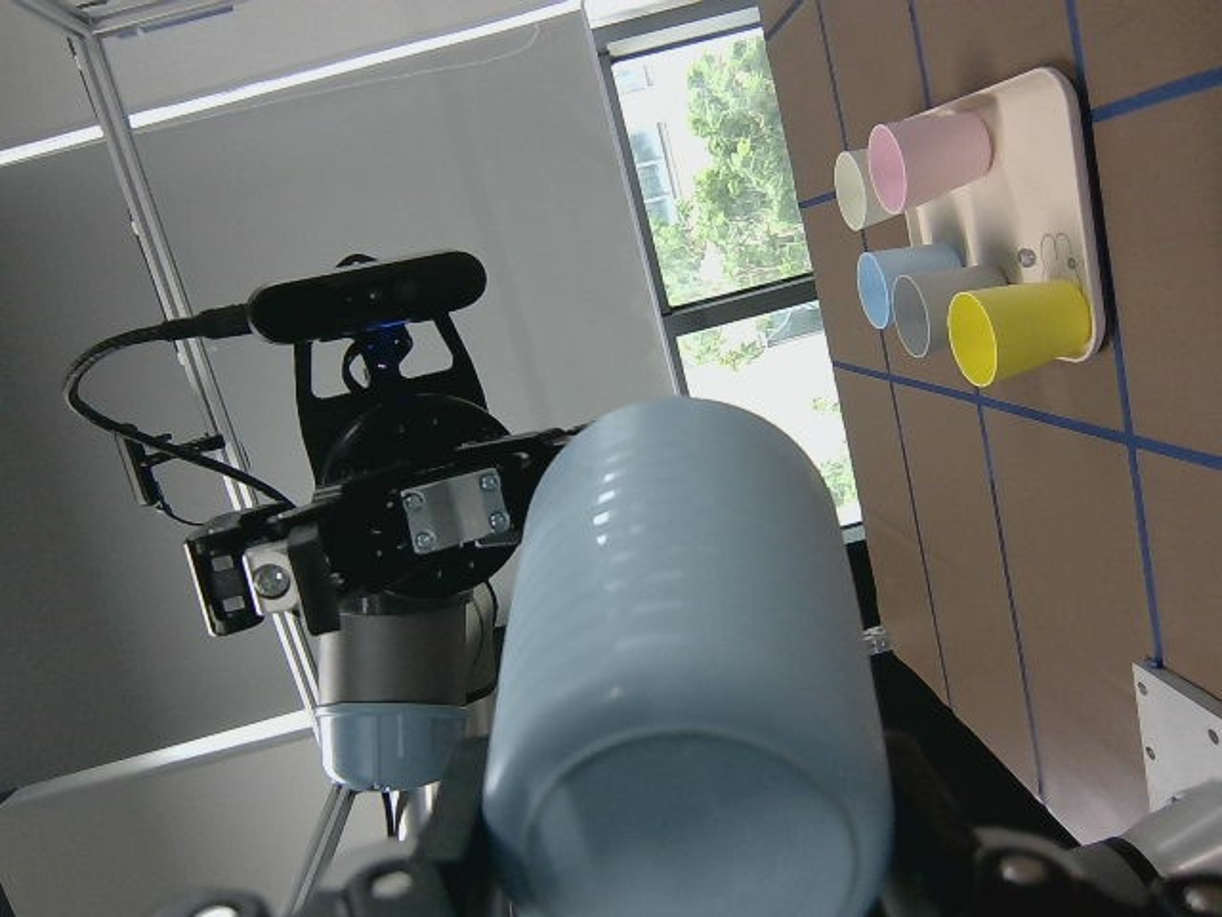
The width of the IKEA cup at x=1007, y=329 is 6.5 cm.
